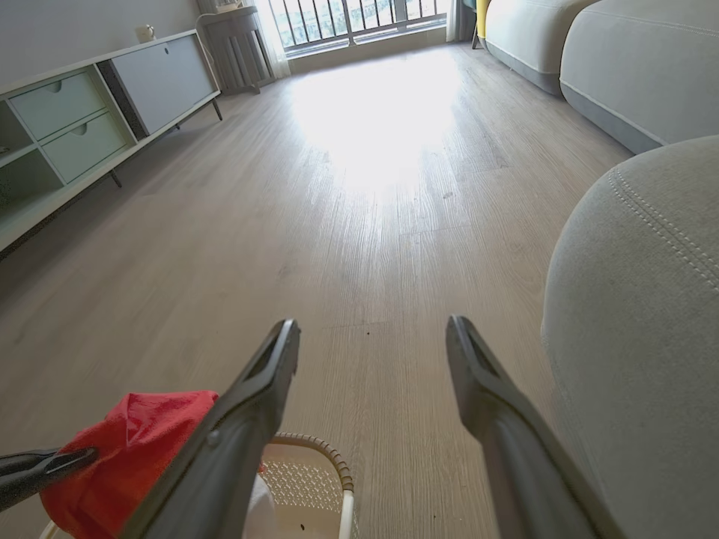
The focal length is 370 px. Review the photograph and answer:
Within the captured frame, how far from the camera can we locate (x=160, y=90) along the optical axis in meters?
1.664

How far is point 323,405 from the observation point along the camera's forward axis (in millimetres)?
583

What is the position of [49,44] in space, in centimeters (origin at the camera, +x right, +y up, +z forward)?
(-125.8, 91.2, 145.4)

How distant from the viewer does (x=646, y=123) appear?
0.801 metres

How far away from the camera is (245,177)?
1425mm

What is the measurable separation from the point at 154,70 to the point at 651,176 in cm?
195.5

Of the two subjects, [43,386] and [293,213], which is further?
[293,213]

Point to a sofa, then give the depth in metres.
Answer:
(714, 67), 0.600 metres

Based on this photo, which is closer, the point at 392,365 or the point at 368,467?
the point at 368,467

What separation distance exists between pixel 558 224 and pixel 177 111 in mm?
1759

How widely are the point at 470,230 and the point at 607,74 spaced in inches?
23.01

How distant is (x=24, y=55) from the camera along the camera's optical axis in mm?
1348

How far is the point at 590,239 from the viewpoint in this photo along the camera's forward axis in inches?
13.06

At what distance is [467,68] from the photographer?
205.9 centimetres

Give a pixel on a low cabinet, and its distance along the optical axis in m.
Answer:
[40,127], 1.130 m

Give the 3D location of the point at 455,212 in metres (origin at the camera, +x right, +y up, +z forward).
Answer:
(0.244, 0.145, 0.927)

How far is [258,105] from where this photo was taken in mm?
2402

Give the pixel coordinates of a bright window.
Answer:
(355,19)

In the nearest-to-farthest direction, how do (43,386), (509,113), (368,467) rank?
1. (368,467)
2. (43,386)
3. (509,113)

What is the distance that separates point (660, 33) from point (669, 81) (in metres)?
0.114
